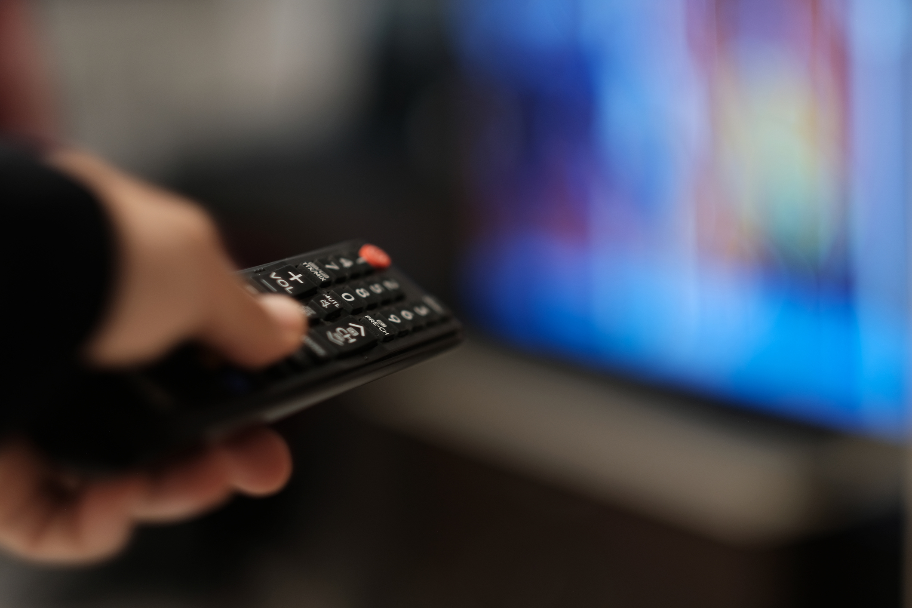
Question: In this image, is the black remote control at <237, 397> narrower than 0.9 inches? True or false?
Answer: False.

